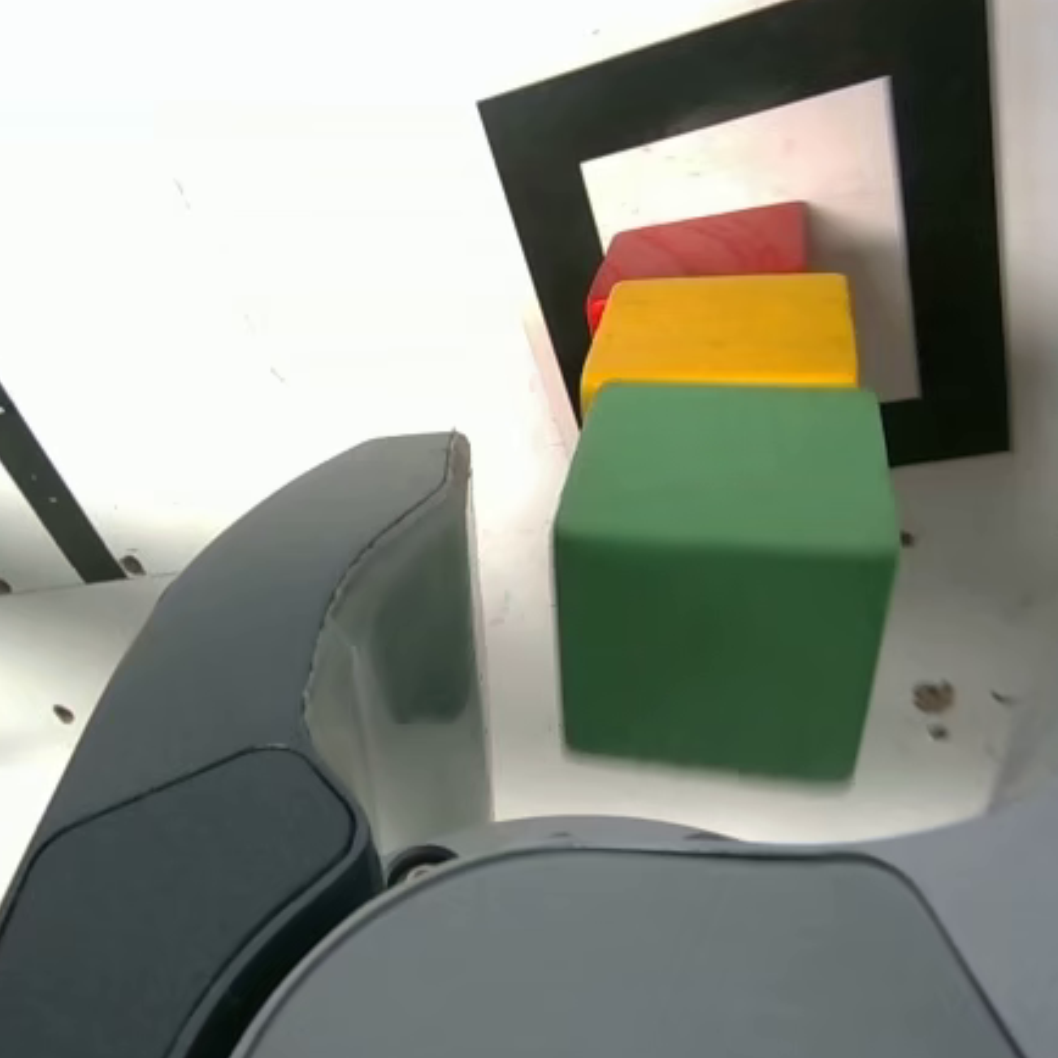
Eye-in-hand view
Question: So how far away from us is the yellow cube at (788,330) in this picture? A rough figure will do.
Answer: 15 centimetres.

